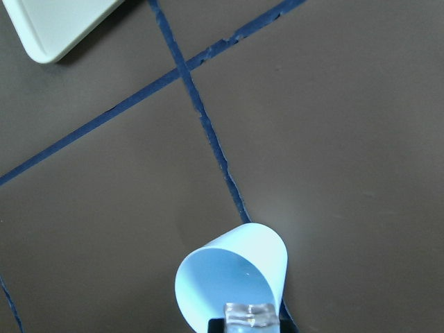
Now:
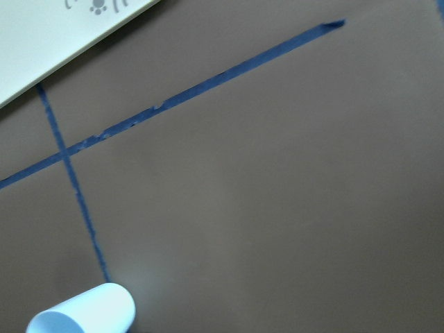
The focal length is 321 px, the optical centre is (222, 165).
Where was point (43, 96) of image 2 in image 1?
[152, 1]
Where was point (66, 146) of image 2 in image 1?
[185, 58]
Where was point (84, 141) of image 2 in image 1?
[209, 48]
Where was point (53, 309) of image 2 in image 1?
[206, 247]
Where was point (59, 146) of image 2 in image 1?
[176, 59]
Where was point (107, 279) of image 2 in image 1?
[248, 220]
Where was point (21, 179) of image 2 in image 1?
[131, 108]
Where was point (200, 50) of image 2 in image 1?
out of view
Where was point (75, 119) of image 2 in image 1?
[196, 22]
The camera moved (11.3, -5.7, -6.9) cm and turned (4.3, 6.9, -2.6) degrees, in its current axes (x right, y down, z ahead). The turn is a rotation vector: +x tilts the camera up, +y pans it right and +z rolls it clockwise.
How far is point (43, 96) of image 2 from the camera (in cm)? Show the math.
Match in image 1: (152, 1)
Lens distortion: small
Corrected for the turn = (152, 1) rotated by (-4.3, -6.9, 2.6) degrees = (121, 22)
Parallax in x = 121 − 43 = 78 px
Pixels from centre = 121 − 222 = -101 px
Depth = (focal length × move right − pixels from centre × move ahead) ÷ parallax = (321 × 11.3 − (-101) × (-6.9)) ÷ 78 = (3627.3 − 696.9) ÷ 78 = 2930.4 ÷ 78 = 37.6 cm
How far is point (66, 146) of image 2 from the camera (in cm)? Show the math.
Match in image 1: (185, 58)
Lens distortion: small
Corrected for the turn = (185, 58) rotated by (-4.3, -6.9, 2.6) degrees = (151, 80)
Parallax in x = 151 − 66 = 85 px
Pixels from centre = 151 − 222 = -71 px
Depth = (focal length × move right − pixels from centre × move ahead) ÷ parallax = (321 × 11.3 − (-71) × (-6.9)) ÷ 85 = (3627.3 − 489.9) ÷ 85 = 3137.4 ÷ 85 = 36.9 cm
